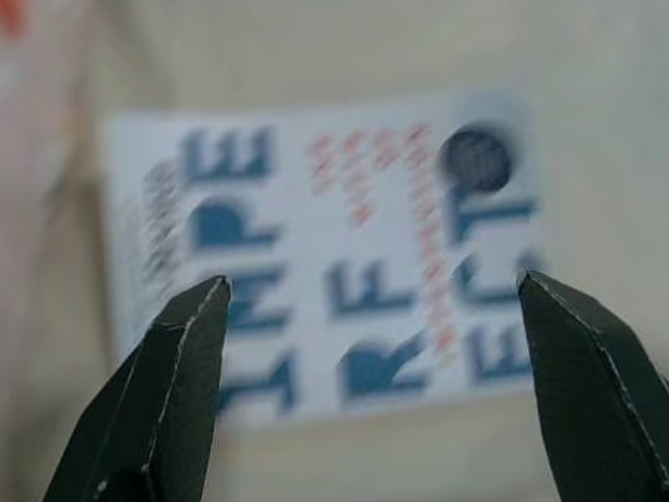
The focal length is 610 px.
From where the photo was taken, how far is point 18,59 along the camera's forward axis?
239 mm

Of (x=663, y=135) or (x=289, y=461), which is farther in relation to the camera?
(x=663, y=135)

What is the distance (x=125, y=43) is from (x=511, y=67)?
0.259 metres

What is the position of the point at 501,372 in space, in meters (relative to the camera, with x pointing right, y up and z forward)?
(0.074, -0.054, 0.275)

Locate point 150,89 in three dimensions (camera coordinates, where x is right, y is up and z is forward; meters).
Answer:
(-0.115, 0.101, 0.365)

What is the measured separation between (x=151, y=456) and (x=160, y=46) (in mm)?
367

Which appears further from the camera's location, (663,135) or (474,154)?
(663,135)

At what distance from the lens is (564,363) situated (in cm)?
9.5

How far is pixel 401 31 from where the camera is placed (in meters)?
0.417

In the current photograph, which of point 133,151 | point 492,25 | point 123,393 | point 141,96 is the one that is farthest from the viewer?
point 492,25

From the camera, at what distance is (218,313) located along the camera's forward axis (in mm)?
108

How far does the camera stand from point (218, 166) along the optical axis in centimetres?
26.3

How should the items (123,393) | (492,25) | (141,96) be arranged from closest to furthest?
(123,393) < (141,96) < (492,25)

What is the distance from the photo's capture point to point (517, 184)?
276 mm

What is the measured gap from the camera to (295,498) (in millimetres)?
252

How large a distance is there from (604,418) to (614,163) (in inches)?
12.80

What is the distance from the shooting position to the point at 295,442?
0.256 metres

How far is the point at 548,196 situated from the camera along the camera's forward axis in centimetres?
35.0

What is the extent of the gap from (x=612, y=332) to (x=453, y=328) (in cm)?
18.7

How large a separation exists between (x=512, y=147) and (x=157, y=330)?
22.2cm

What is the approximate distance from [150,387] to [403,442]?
0.665 feet

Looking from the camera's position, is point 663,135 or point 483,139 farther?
point 663,135

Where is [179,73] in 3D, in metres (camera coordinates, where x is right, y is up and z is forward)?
(-0.099, 0.114, 0.375)
